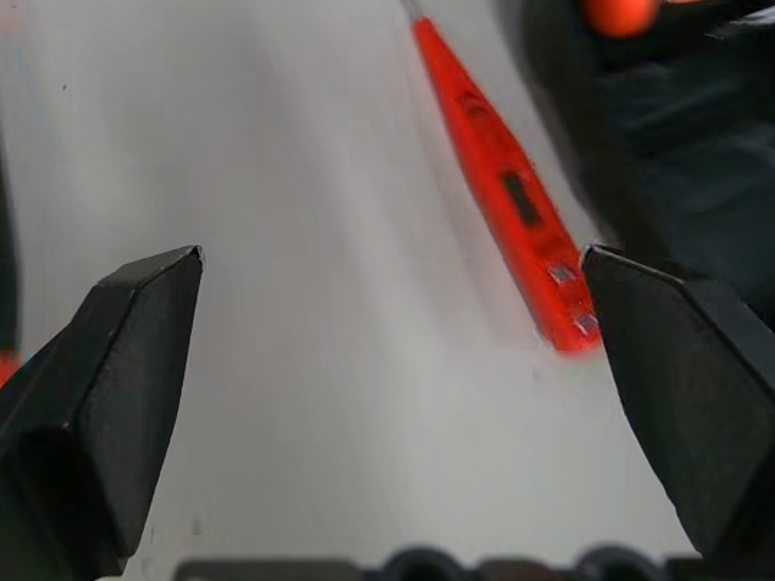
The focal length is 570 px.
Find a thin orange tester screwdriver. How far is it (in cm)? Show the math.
Pixel: (526, 227)
Opposite edges: (464, 172), (518, 145)
Span in pixels = √((518 - 464)² + (172 - 145)²) = 60 px
Real span ≈ 1.7 cm
Distance from the camera = focal length × real span / span in pixels = 570 × 1.7 / 60 = 16.1 cm
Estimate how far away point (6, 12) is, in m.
0.150
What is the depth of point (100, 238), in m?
0.143
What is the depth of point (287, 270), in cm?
15.0
